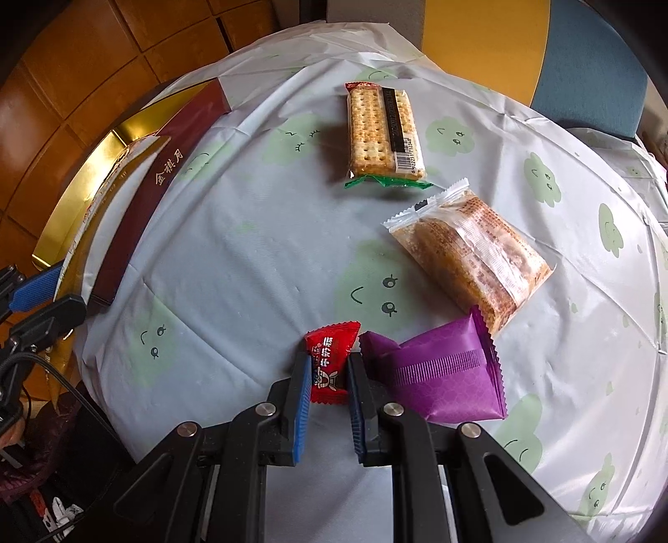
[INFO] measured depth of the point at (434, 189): 156 mm
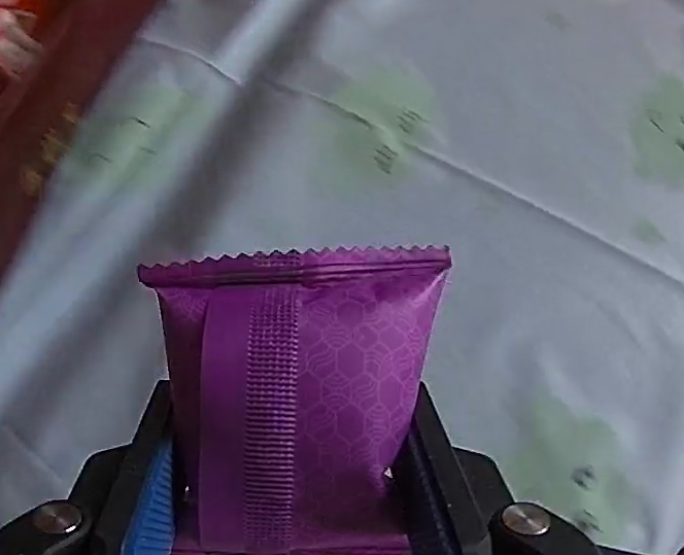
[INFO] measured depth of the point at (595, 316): 206 mm
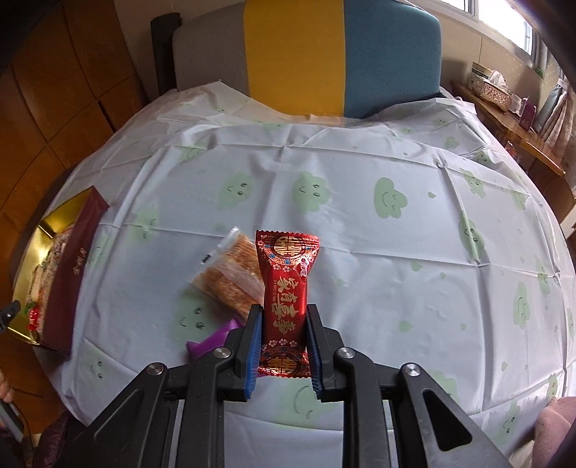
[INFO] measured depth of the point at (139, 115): 594 mm
